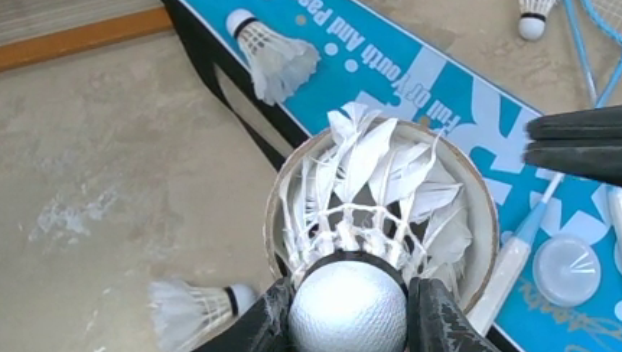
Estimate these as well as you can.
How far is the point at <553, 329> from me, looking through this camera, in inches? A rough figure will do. About 21in.
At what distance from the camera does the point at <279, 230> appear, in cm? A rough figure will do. The depth is 18cm.
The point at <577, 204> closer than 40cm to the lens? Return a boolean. False
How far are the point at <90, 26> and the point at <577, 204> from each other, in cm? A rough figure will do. Close to 49cm.
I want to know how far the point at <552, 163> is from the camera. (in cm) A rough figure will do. That's 15cm.
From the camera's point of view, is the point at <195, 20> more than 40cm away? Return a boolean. True
